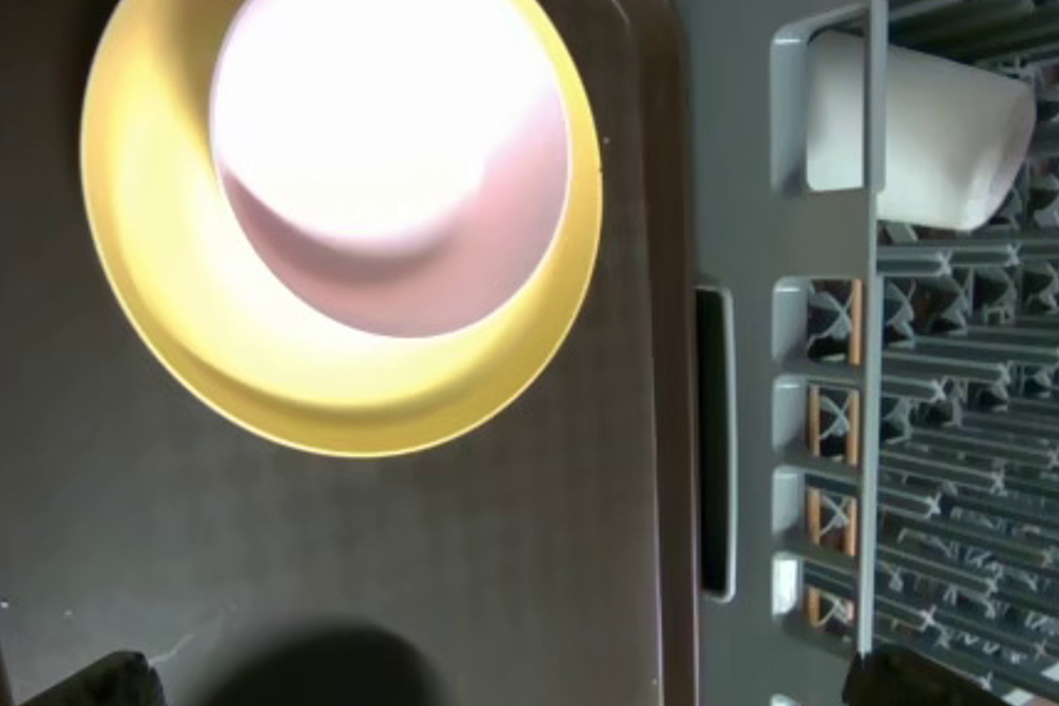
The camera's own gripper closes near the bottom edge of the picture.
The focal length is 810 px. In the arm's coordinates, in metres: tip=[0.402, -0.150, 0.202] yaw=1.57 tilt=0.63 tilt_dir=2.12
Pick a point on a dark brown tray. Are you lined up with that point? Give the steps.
Dark brown tray: at (440, 593)
Going straight down, the gripper lands at: (172, 432)
Gap right in the image ≈ 0.101 m
Gap up in the image ≈ -0.076 m
Image right, in the arm's axes = (cos(yaw), sin(yaw)) = (cos(1.57), sin(1.57)) = (0.001, 1.000)
Image up, in the arm's axes = (-sin(yaw), cos(yaw)) = (-1.000, 0.001)
Move = gap right · image right + gap up · image up = 0.101 · (0.001, 1.000) + (-0.076) · (-1.000, 0.001) = (0.076, 0.101) m
New position = tip + move = (0.402, -0.150) + (0.076, 0.101) = (0.478, -0.049) m
Length of the move = √(0.076² + 0.101²) = 0.126 m
Lined up (within 0.02 m)? 0.126 ≥ 0.02, so no
